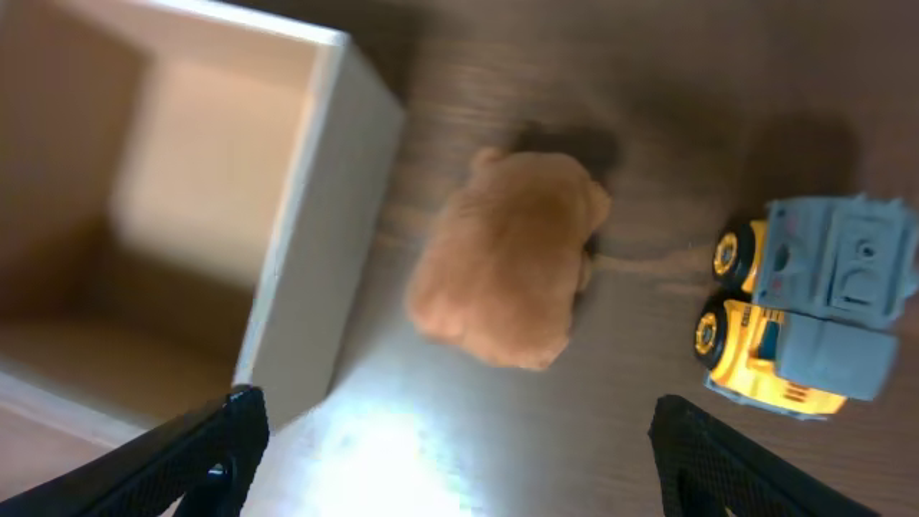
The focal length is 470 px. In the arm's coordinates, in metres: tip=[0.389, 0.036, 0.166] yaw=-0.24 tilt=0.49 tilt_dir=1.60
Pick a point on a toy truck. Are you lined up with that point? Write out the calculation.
Toy truck: at (819, 323)
Going straight down, the gripper lands at: (491, 349)
Gap right in the picture ~ 0.131 m
Gap up in the picture ~ 0.012 m
Picture right, in the arm's axes = (cos(yaw), sin(yaw)) = (cos(-0.24), sin(-0.24)) = (0.971, -0.238)
Picture up, in the arm's axes = (-sin(yaw), cos(yaw)) = (0.238, 0.971)
Move = gap right * picture right + gap up * picture up = 0.131 * (0.971, -0.238) + 0.012 * (0.238, 0.971) = (0.130, -0.020) m
Target = tip + move = (0.389, 0.036) + (0.130, -0.020) = (0.519, 0.016) m
Distance to move = sqrt(0.130**2 + (-0.020)**2) = 0.132 m
Lined up (within 0.02 m)? 0.132 >= 0.02, so no
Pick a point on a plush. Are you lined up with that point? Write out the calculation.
Plush: at (511, 273)
Going straight down, the gripper lands at: (491, 349)
Gap right in the picture ~ 0.009 m
Gap up in the picture ~ 0.032 m
Picture right, in the arm's axes = (cos(yaw), sin(yaw)) = (cos(-0.24), sin(-0.24)) = (0.971, -0.238)
Picture up, in the arm's axes = (-sin(yaw), cos(yaw)) = (0.238, 0.971)
Move = gap right * picture right + gap up * picture up = 0.009 * (0.971, -0.238) + 0.032 * (0.238, 0.971) = (0.016, 0.029) m
Target = tip + move = (0.389, 0.036) + (0.016, 0.029) = (0.405, 0.065) m
Distance to move = sqrt(0.016**2 + 0.029**2) = 0.033 m
Lined up (within 0.02 m)? 0.033 >= 0.02, so no
